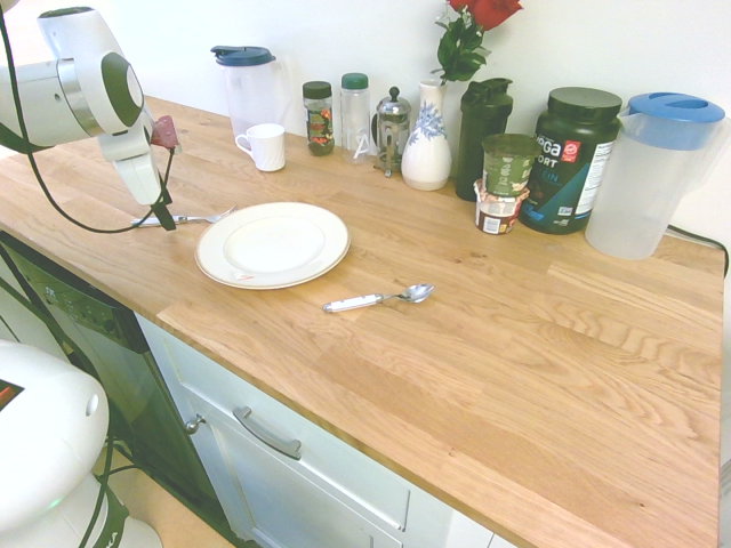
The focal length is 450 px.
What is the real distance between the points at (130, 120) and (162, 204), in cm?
19.0
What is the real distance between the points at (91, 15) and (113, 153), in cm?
17.3
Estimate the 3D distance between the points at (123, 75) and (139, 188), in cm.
17.1
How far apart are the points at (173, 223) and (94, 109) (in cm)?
26.9
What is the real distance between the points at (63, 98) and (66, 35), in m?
0.088
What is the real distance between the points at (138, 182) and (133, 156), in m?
0.037
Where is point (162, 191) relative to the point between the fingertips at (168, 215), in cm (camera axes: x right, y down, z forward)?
-1.4, -4.6, 0.7
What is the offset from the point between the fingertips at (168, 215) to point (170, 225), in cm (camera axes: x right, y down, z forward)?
2.1, 2.3, -3.9
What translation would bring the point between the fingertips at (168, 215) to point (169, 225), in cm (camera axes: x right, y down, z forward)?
2.0, 2.3, -4.0
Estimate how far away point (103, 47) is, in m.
0.577
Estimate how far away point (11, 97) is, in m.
0.525
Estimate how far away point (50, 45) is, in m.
0.585
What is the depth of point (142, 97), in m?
0.620
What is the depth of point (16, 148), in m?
0.562
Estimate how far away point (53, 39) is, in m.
0.575
